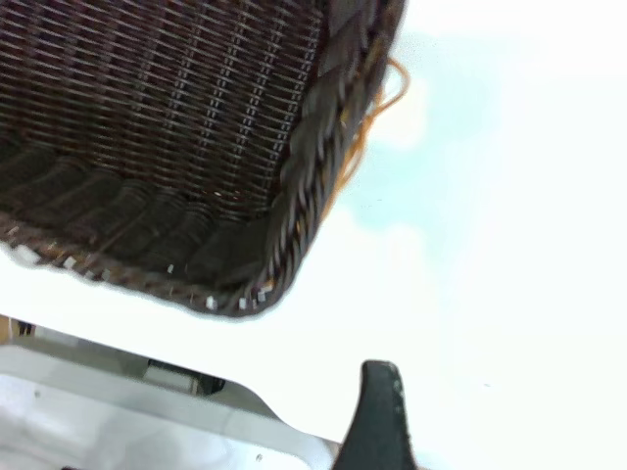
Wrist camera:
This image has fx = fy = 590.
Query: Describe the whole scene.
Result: A dark woven basket sits on a bright white surface at the upper left, with thin orange strands beside its right edge. A dark, blurry shape pokes in at the bottom, and a pale, curved object fills the lower left corner. Much of the right side is washed out by bright light.
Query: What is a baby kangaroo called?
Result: A joey
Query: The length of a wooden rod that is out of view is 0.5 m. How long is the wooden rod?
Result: The wooden rod is 0.5 m long.
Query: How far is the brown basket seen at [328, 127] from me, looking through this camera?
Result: 27.9cm
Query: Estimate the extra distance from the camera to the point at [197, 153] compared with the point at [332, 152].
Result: 13.4cm
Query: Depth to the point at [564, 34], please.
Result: 38.2cm
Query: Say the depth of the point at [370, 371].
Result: 11.8cm
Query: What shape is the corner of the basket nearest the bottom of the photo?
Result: Rounded
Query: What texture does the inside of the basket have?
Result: It has a tightly woven, ribbed wicker texture.
